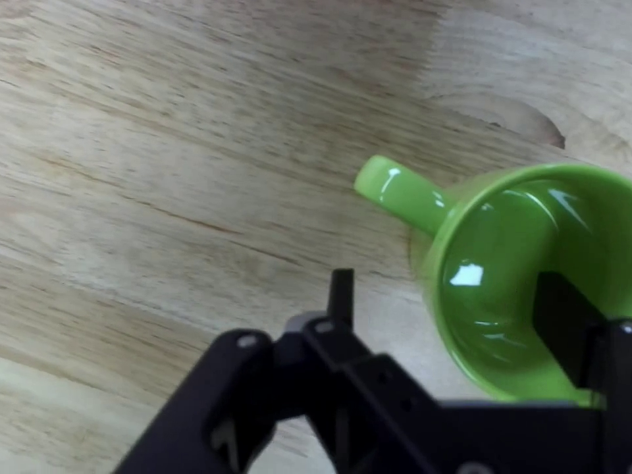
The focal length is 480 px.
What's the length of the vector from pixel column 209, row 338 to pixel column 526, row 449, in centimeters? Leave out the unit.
20.8
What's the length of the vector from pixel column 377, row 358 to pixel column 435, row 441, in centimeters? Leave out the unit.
2.8
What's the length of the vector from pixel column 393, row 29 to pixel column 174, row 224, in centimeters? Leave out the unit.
15.0
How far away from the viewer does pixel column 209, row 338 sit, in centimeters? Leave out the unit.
26.7
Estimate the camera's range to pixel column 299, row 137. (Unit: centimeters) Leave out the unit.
25.0
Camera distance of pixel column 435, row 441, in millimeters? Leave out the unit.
74
